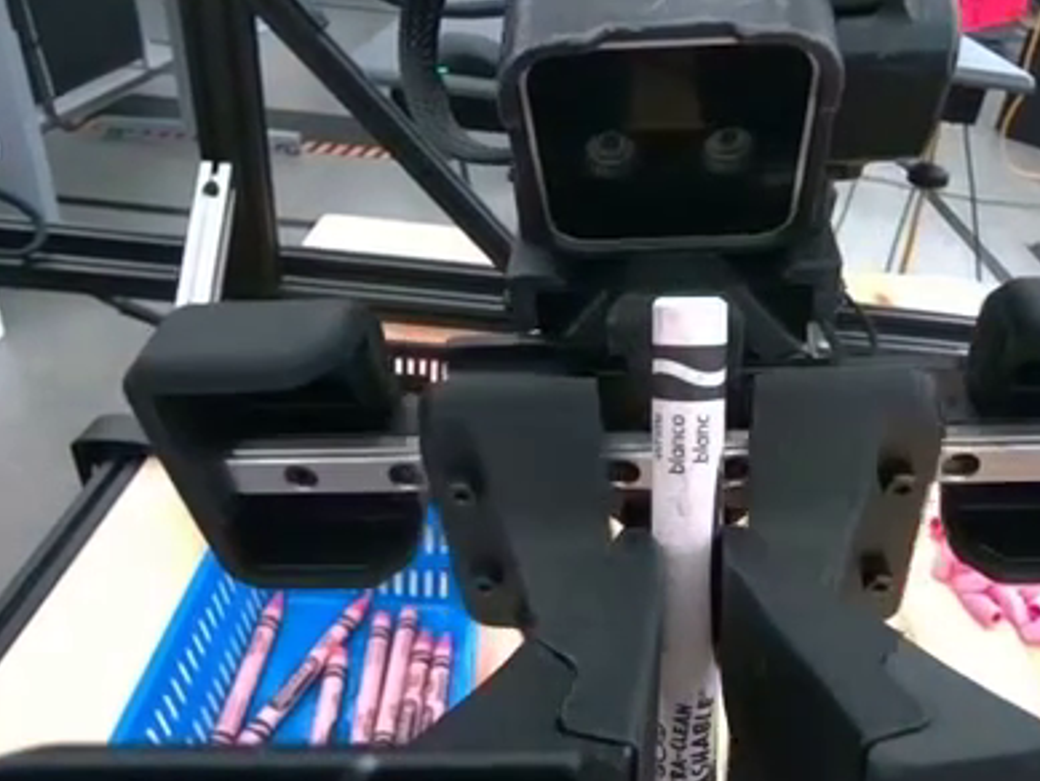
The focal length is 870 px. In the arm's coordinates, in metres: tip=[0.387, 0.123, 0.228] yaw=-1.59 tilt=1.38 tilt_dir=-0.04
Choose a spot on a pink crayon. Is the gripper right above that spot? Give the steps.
Pink crayon: pixel (231, 718)
Spot straight below the gripper: (701, 559)
Offset right in the picture ≈ -0.141 m
Offset up in the picture ≈ 0.142 m (measured in the arm's xy plane; from this camera angle, the point appears below the landing spot)
Picture right, in the arm's axes = (cos(yaw), sin(yaw)) = (cos(-1.59), sin(-1.59)) = (-0.019, -1.000)
Picture up, in the arm's axes = (-sin(yaw), cos(yaw)) = (1.000, -0.019)
Move = offset right × picture right + offset up × picture up = -0.141 × (-0.019, -1.000) + 0.142 × (1.000, -0.019) = (0.145, 0.138) m
Goal = tip + move = (0.387, 0.123) + (0.145, 0.138) = (0.532, 0.261) m
Length of the move = √(0.145² + 0.138²) = 0.200 m
Lined up (within 0.02 m)? 0.200 ≥ 0.02, so no
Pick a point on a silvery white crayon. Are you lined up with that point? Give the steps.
Silvery white crayon: pixel (688, 316)
Spot straight below the gripper: (701, 559)
Offset right in the picture ≈ -0.005 m
Offset up in the picture ≈ 0.007 m
Picture right, in the arm's axes = (cos(yaw), sin(yaw)) = (cos(-1.59), sin(-1.59)) = (-0.019, -1.000)
Picture up, in the arm's axes = (-sin(yaw), cos(yaw)) = (1.000, -0.019)
Move = offset right × picture right + offset up × picture up = -0.005 × (-0.019, -1.000) + 0.007 × (1.000, -0.019) = (0.007, 0.005) m
Goal = tip + move = (0.387, 0.123) + (0.007, 0.005) = (0.394, 0.128) m
Length of the move = √(0.007² + 0.005²) = 0.009 m
Lined up (within 0.02 m)? 0.009 < 0.02, so yes
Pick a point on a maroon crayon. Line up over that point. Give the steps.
Maroon crayon: pixel (410, 629)
Spot straight below the gripper: (701, 559)
Offset right in the picture ≈ -0.081 m
Offset up in the picture ≈ 0.196 m (measured in the arm's xy plane; from this camera angle, the point appears below the landing spot)
Picture right, in the arm's axes = (cos(yaw), sin(yaw)) = (cos(-1.59), sin(-1.59)) = (-0.019, -1.000)
Picture up, in the arm's axes = (-sin(yaw), cos(yaw)) = (1.000, -0.019)
Move = offset right × picture right + offset up × picture up = -0.081 × (-0.019, -1.000) + 0.196 × (1.000, -0.019) = (0.198, 0.077) m
Goal = tip + move = (0.387, 0.123) + (0.198, 0.077) = (0.585, 0.200) m
Length of the move = √(0.198² + 0.077²) = 0.212 m
Already lined up (within 0.02 m)? 0.212 ≥ 0.02, so no
